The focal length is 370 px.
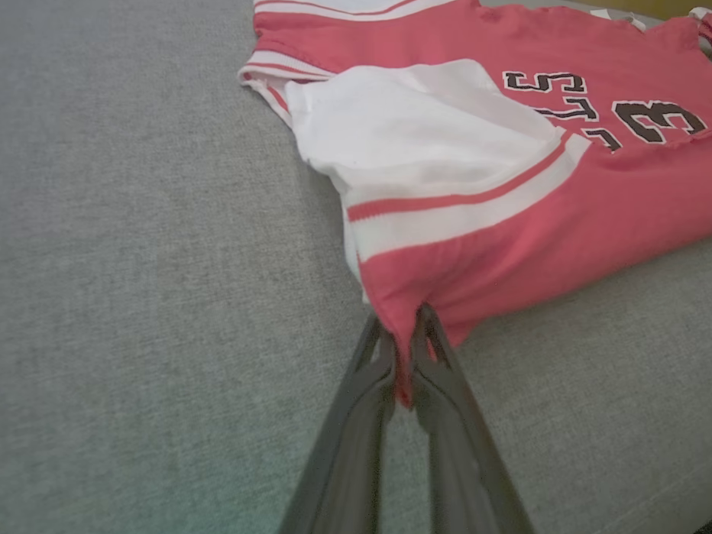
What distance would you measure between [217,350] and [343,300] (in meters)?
0.044

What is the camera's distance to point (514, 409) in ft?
0.407

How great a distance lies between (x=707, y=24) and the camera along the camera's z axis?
1.110 ft

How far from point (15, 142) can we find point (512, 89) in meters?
0.244

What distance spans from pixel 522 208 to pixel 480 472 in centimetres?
9.4

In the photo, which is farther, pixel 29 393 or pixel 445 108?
pixel 445 108

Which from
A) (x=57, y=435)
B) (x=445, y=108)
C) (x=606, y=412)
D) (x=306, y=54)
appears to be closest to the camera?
(x=57, y=435)

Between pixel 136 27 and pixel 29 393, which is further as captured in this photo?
pixel 136 27

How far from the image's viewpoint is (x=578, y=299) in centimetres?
14.9

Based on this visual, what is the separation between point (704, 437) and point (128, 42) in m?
0.330

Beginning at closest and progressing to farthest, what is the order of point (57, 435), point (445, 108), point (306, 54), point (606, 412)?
point (57, 435), point (606, 412), point (445, 108), point (306, 54)

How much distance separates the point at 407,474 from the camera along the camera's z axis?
4.35 inches

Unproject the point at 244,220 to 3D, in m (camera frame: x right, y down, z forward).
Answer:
(-0.042, -0.018, 0.148)

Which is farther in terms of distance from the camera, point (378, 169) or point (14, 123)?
point (14, 123)

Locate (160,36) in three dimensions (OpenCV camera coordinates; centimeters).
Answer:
(-10.5, -12.5, 21.5)

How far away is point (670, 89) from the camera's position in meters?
0.256

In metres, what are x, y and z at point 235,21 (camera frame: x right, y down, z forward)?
(-0.071, -0.147, 0.235)

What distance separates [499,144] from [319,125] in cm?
7.3

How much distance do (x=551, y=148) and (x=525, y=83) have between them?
0.114m

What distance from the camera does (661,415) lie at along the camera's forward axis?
0.426 feet

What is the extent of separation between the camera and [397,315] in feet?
0.303

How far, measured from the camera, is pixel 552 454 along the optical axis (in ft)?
0.388

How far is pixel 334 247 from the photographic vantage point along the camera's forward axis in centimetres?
14.6
